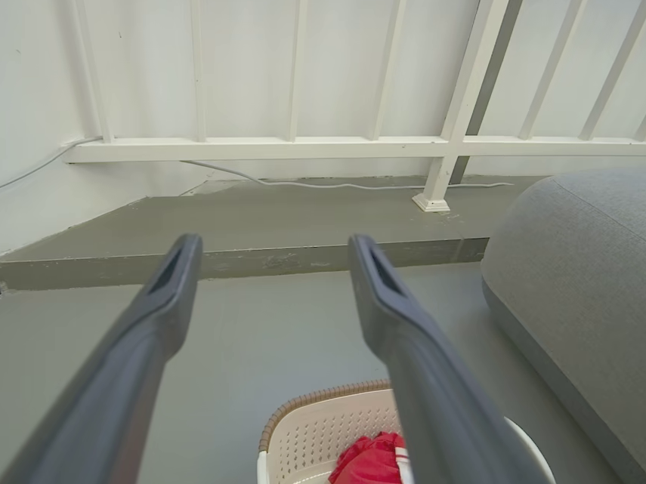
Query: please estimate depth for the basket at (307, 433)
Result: 18.2 inches
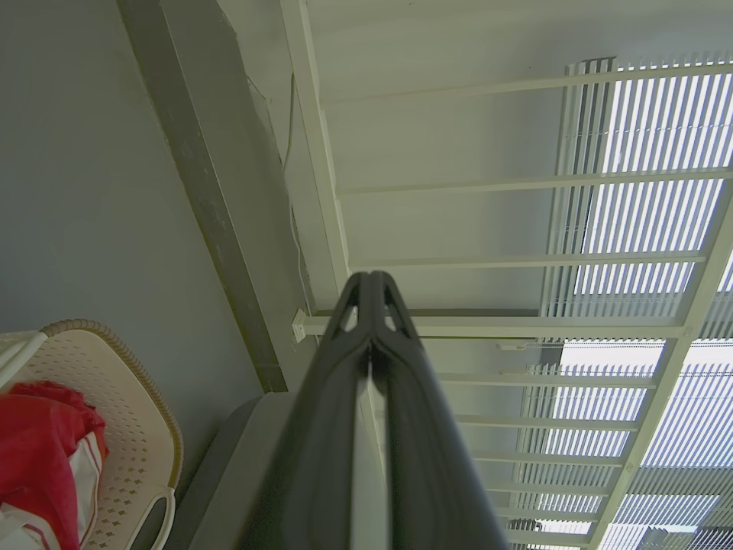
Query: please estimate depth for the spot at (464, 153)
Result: 37.2 inches
